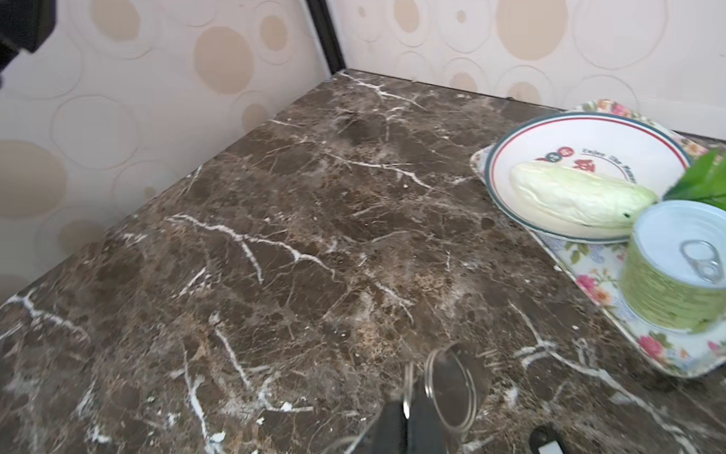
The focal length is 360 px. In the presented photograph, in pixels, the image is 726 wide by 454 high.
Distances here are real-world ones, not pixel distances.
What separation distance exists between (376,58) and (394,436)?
2.440ft

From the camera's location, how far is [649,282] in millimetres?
236

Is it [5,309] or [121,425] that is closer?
[121,425]

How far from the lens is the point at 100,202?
62.2 centimetres

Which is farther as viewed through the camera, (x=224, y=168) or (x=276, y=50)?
(x=276, y=50)

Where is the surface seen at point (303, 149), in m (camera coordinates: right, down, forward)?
(-0.090, -0.116, 0.584)

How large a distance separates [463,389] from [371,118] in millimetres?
434

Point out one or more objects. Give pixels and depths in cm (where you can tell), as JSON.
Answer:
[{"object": "thin silver wire keyring", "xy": [472, 394]}, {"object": "dark marble table", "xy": [284, 260], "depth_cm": 43.0}]

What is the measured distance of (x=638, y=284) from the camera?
247 millimetres

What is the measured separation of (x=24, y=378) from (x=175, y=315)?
159 mm

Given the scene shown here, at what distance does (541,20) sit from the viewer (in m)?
0.457

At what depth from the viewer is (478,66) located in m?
0.567

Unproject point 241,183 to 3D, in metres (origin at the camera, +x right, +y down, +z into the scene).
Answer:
(-0.178, -0.063, 0.569)

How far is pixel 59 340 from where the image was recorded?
45.4 centimetres

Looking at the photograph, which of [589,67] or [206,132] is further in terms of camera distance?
[206,132]

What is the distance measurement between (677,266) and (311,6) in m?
0.744

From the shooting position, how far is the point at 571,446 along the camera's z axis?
0.756 feet

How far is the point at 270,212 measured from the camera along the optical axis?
0.500 metres
